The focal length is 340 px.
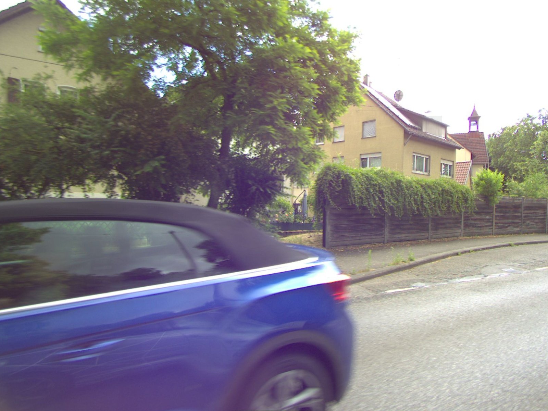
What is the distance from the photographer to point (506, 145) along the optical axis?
202 feet

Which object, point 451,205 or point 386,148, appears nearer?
point 451,205

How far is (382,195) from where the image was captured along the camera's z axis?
37.8ft

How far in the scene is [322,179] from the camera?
399 inches

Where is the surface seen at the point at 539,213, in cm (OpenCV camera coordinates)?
(1622, 50, 2059)

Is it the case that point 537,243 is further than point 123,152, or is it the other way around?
point 537,243

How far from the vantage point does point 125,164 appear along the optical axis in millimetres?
6452

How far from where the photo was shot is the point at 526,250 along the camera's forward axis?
12.0 m

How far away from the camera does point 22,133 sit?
5344mm

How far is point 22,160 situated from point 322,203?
7.55 m

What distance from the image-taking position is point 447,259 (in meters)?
9.40

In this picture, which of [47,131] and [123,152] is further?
[123,152]

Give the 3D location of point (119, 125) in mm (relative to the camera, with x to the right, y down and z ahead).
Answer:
(-2625, -1315, 5743)

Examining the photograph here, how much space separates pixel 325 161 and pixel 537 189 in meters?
19.8

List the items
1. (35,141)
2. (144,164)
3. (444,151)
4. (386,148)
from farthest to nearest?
1. (444,151)
2. (386,148)
3. (35,141)
4. (144,164)

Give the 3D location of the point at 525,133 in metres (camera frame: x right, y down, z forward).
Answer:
(44.61, -12.31, 59.93)

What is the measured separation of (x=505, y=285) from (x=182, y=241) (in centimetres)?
723

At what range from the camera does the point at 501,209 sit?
18205 millimetres

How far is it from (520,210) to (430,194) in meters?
9.77

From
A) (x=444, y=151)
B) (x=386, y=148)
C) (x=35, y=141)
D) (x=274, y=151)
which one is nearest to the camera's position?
(x=35, y=141)

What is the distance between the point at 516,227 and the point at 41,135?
2238cm

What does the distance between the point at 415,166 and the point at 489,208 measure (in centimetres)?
962

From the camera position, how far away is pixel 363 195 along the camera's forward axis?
36.5 feet
